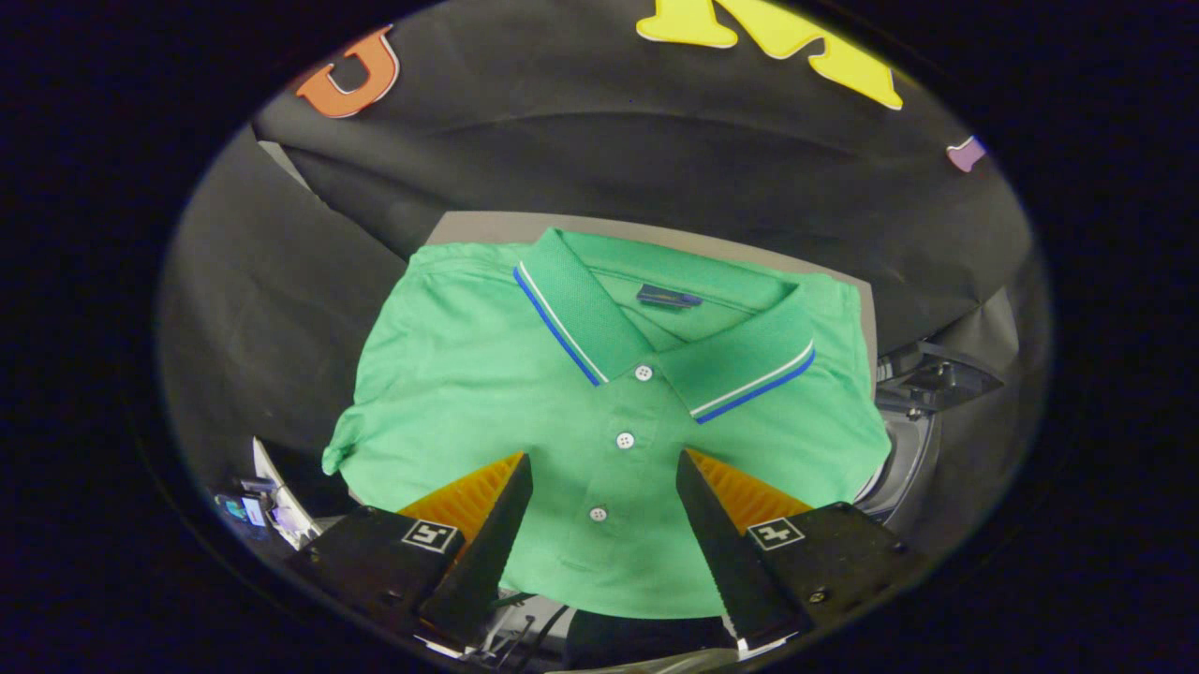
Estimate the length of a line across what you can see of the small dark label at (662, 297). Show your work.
True size ≈ 3.0 cm
Edges: (638, 292), (697, 306)
Size in the image = sqrt((697 - 638)^2 + (306 - 292)^2) = 61 px
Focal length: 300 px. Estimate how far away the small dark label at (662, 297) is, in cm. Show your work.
Distance = focal length * true size / size in the image = 300 * 3.0 / 61 = 14.8 cm
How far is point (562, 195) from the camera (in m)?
0.55
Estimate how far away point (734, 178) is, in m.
0.44
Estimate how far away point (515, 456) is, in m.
0.13
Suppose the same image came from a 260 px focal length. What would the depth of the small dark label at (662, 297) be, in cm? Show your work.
Distance = focal length * true size / size in the image = 260 * 3.0 / 61 = 12.8 cm
